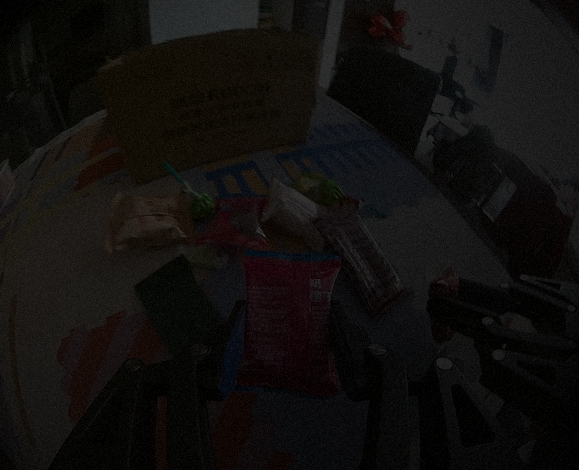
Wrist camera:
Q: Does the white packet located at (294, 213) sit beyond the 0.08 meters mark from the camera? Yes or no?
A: Yes
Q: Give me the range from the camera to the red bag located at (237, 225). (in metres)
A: Approx. 0.169 meters
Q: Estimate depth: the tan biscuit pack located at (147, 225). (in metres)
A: Approx. 0.162 meters
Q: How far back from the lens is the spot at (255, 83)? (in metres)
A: Approx. 0.198 meters
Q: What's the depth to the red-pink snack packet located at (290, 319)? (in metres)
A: Approx. 0.108 meters
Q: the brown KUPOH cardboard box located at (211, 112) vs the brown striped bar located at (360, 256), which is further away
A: The brown KUPOH cardboard box
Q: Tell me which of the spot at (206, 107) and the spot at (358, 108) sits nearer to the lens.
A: The spot at (206, 107)
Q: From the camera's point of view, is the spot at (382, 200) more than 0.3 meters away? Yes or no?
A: No
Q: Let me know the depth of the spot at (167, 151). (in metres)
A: Approx. 0.214 meters
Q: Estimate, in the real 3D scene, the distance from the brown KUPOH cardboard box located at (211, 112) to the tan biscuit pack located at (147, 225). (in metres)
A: Approx. 0.130 meters
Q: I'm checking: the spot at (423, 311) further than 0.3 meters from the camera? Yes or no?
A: No
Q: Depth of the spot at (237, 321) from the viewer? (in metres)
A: Approx. 0.096 meters
